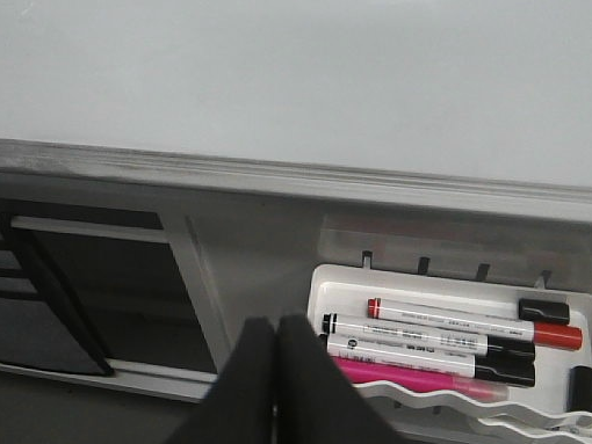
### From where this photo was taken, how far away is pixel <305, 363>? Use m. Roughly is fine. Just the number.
0.09

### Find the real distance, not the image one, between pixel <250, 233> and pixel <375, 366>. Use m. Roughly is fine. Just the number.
0.13

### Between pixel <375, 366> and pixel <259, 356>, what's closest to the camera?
pixel <259, 356>

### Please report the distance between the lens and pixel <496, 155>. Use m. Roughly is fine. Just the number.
0.28

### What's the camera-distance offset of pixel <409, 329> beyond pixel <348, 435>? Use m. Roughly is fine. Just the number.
0.33

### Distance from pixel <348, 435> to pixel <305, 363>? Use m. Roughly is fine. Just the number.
0.02

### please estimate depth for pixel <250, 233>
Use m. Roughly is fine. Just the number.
0.41

